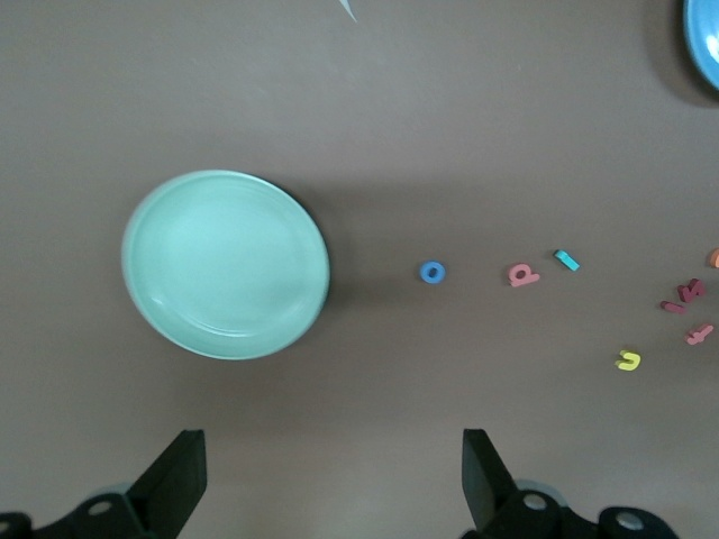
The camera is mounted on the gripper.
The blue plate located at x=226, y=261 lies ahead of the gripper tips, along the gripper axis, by 29 centimeters.
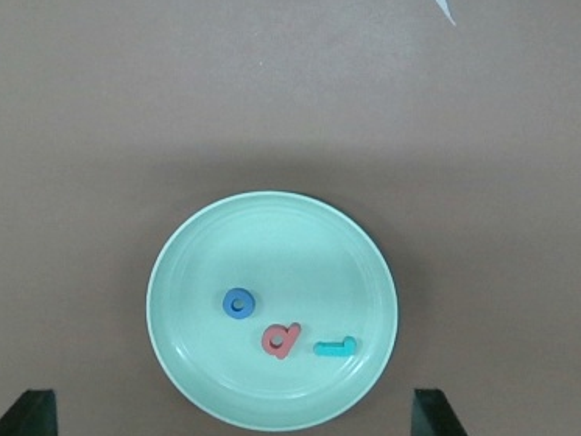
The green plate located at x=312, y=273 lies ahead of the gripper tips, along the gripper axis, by 32 centimeters.
